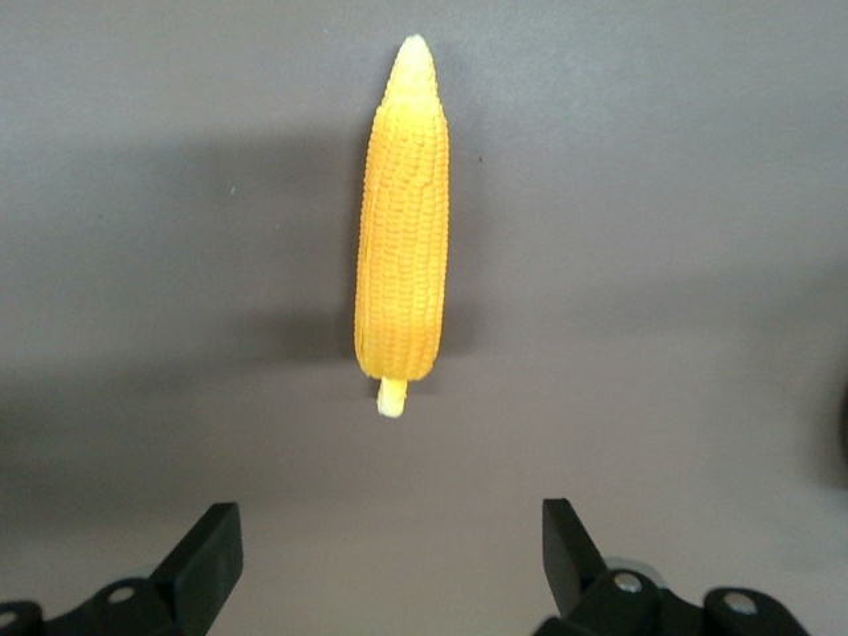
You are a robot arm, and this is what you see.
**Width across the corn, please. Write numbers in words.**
Five centimetres

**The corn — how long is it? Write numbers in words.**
Twenty centimetres

